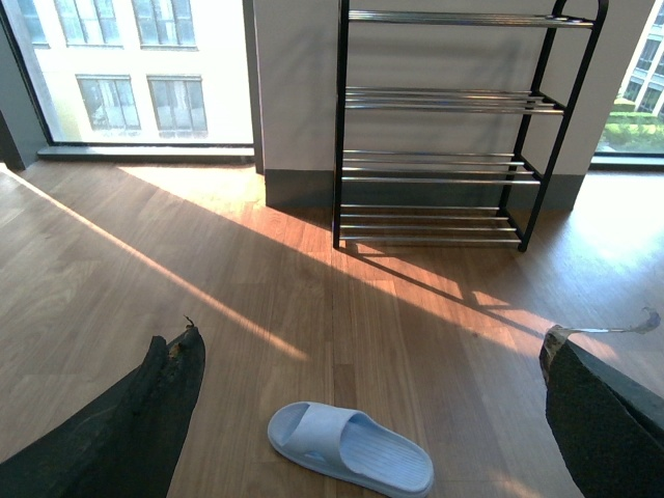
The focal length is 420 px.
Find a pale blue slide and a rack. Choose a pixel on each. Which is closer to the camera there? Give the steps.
Pale blue slide: at (335, 441), depth ~ 55.8 cm
Rack: at (515, 168), depth ~ 123.8 cm
Comparison: 55.8 < 123.8
Closer: pale blue slide
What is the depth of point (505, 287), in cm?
91.3
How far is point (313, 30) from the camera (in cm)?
102.4
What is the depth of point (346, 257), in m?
0.998
